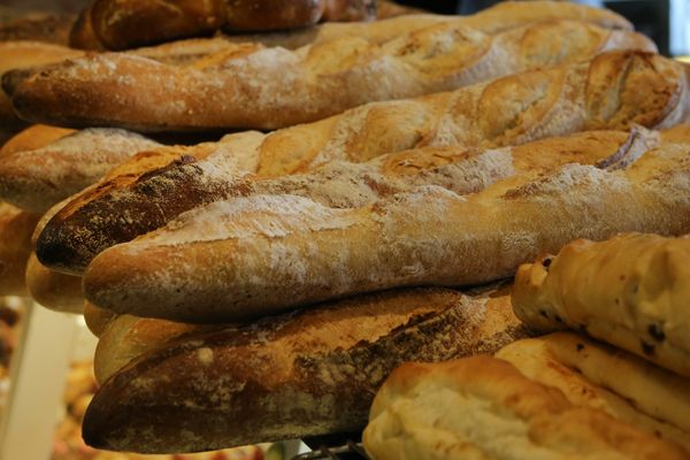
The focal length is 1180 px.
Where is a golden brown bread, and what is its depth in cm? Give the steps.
Location: (297, 76)
Edge pixels: (16, 108), (651, 44)
Span in the image = sqrt((651 - 16)^2 + (108 - 44)^2) = 638 px
Actual span: about 45.8 cm
Depth = focal length * actual span / span in the image = 1180 * 45.8 / 638 = 84.7 cm
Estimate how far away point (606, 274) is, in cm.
53.6
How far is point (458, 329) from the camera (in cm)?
62.6
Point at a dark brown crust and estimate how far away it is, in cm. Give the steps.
Location: (276, 397)
Edge pixels: (83, 431), (511, 321)
Span in the image = sqrt((511 - 83)^2 + (431 - 321)^2) = 442 px
Actual span: about 22.2 cm
Depth = focal length * actual span / span in the image = 1180 * 22.2 / 442 = 59.3 cm
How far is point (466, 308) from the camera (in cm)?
63.4
